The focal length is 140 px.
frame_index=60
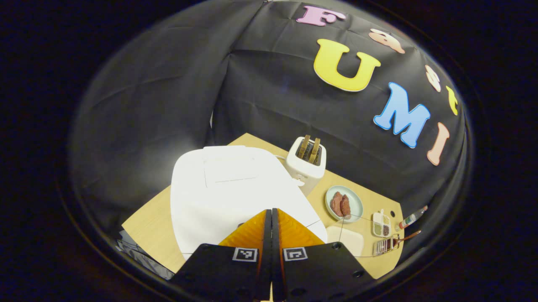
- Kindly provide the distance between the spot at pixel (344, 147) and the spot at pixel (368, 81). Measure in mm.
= 463
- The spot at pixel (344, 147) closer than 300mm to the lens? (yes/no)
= no
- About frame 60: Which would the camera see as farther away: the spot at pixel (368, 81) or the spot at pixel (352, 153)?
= spot at pixel (352, 153)
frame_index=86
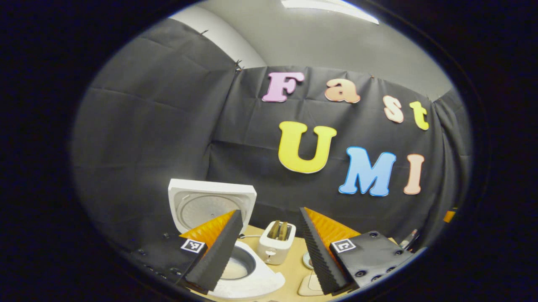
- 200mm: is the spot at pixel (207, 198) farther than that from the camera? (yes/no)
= yes
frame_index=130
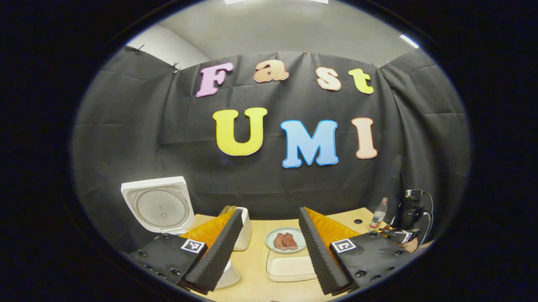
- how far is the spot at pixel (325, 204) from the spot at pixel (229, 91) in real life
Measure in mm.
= 1143
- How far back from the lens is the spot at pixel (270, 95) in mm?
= 829
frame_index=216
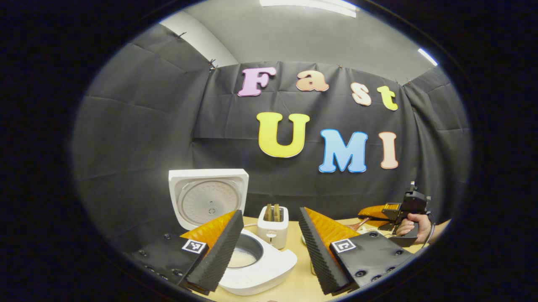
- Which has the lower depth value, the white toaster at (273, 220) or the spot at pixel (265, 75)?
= white toaster at (273, 220)
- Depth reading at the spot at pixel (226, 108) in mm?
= 956
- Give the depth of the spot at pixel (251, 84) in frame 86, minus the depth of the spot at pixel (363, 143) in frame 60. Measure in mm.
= 396
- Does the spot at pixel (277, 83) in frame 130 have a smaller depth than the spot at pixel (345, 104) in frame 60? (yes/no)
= no
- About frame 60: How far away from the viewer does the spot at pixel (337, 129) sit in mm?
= 656
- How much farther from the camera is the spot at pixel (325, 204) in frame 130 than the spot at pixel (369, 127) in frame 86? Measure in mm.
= 123
